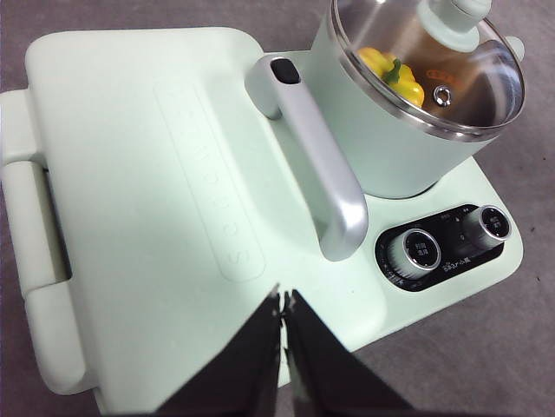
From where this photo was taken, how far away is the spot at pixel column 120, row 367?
I'd estimate 18.5 centimetres.
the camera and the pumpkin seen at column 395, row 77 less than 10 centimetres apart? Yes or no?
No.
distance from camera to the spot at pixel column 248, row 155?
Estimated at 26.1 centimetres.
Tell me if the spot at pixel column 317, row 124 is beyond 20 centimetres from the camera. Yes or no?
Yes.
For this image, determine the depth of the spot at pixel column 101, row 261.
Somewhere near 20.3 centimetres.
